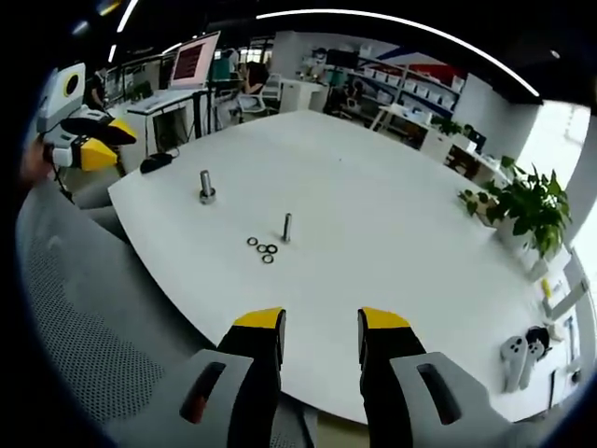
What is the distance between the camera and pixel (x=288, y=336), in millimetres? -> 218 millimetres from the camera.
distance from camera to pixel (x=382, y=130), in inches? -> About 148.2 inches from the camera.
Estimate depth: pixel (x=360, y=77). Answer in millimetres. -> Roughly 4026 millimetres.
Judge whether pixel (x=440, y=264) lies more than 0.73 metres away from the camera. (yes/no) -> No
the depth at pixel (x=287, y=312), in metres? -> Around 0.243 metres.
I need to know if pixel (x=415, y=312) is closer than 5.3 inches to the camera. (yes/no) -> No
